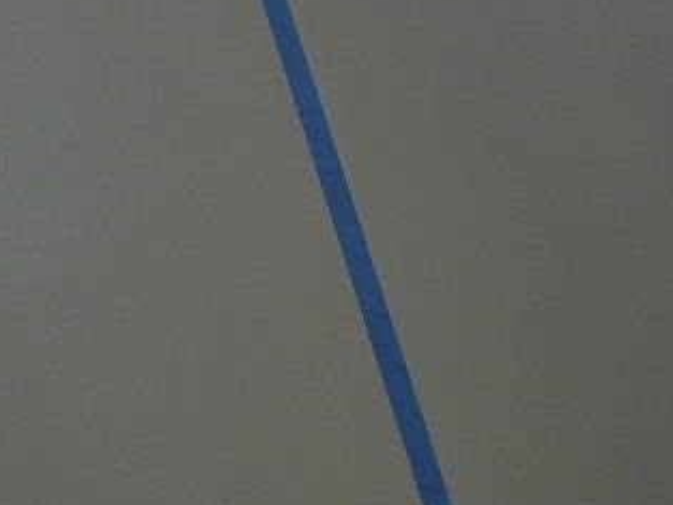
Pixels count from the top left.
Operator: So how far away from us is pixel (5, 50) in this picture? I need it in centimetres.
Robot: It's 43.6 centimetres away.
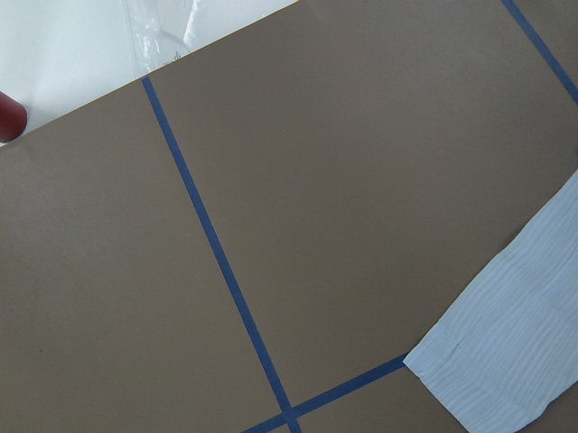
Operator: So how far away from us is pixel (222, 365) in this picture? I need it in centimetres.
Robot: It's 40.8 centimetres away.
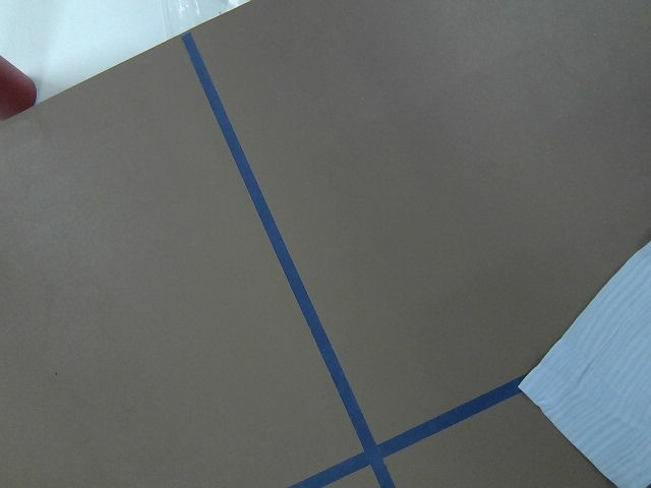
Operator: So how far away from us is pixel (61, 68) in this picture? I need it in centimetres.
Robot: It's 56.2 centimetres away.
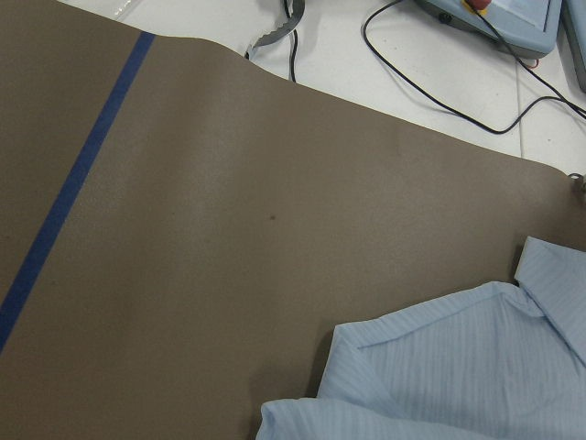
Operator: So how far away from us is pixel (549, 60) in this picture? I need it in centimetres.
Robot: It's 60.2 centimetres away.
